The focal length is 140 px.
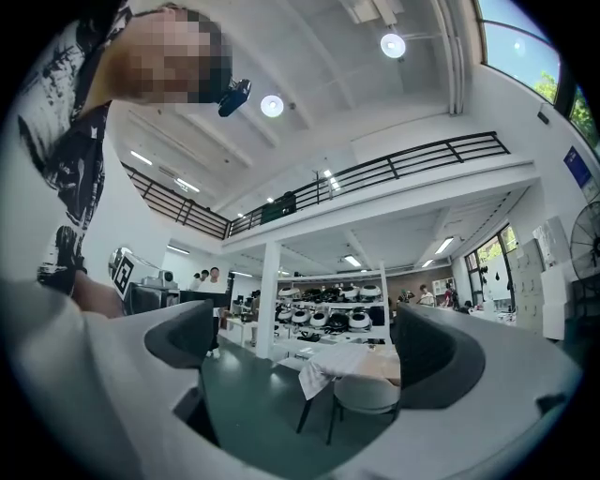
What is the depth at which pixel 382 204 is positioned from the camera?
2044 mm

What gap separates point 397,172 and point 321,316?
306.1cm

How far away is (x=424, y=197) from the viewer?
1.687 metres

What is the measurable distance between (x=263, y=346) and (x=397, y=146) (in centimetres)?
522.7

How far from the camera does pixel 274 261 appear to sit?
3.094 metres

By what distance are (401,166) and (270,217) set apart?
3422 millimetres

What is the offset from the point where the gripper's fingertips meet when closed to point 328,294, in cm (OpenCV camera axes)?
(46.9, 88.0, 208.4)

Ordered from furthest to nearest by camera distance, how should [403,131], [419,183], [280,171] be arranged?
1. [280,171]
2. [403,131]
3. [419,183]

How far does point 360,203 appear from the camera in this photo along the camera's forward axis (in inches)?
89.34

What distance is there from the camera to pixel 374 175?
2532 millimetres

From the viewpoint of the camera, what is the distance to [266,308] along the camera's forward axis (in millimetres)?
2681

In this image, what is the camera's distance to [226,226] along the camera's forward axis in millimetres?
5186

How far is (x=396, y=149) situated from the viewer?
2576mm

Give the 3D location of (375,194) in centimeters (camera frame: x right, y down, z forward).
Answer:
(121.3, -69.6, 207.8)

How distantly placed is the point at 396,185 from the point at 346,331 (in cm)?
239.0

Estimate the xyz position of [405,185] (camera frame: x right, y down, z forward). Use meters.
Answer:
(1.634, -0.816, 1.832)

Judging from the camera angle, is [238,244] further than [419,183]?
Yes

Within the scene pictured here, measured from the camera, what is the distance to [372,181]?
101.46 inches

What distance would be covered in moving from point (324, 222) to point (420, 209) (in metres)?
1.615

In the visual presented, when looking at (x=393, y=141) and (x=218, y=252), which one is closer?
(x=393, y=141)

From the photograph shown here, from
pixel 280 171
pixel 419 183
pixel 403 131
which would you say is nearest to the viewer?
pixel 419 183

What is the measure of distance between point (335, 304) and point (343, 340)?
1.399m

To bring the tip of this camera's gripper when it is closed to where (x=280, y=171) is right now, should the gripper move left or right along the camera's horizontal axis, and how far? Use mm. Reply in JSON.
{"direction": "left", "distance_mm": 654}

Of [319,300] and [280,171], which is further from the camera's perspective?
[280,171]

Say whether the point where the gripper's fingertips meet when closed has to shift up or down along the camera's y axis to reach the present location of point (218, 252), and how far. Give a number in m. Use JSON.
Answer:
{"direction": "down", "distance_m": 0.487}

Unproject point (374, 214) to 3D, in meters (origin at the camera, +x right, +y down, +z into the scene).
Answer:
(1.179, -0.372, 2.084)

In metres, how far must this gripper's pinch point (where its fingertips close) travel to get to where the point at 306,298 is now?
2.464
